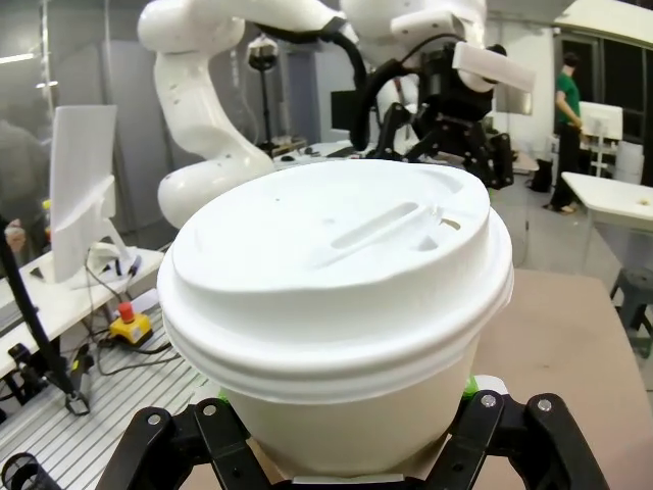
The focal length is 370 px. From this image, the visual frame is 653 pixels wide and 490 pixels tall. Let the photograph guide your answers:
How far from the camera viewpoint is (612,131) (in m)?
3.299

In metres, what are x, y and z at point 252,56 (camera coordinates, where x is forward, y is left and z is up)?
(1.895, 0.424, 1.126)

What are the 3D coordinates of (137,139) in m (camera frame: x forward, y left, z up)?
(3.403, 1.972, 1.190)

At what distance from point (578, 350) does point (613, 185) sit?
1.388 metres

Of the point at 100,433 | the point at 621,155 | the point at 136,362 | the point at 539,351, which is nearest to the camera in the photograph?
the point at 539,351

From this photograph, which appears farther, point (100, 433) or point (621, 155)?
point (621, 155)

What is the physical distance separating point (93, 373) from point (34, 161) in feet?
8.881

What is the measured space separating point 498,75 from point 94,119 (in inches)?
36.49

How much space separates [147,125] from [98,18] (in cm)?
131.6

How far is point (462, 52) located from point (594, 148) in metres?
4.657

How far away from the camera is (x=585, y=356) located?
454 mm

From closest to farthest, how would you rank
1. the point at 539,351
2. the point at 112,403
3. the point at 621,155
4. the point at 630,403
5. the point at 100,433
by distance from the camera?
the point at 630,403 < the point at 539,351 < the point at 100,433 < the point at 112,403 < the point at 621,155

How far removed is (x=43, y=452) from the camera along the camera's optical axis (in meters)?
0.470

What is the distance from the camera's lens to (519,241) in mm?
2776

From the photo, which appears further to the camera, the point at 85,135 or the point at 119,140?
the point at 119,140

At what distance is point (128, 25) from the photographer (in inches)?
114.63

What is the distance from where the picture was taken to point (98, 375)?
0.683 m

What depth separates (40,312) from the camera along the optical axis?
28.60 inches

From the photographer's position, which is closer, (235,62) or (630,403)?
(630,403)

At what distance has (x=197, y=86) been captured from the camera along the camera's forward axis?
593 mm

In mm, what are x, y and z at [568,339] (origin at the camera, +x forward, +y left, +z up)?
(500, -390, -138)

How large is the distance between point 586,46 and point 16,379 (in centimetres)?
657.0

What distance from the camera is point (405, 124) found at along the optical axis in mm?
361
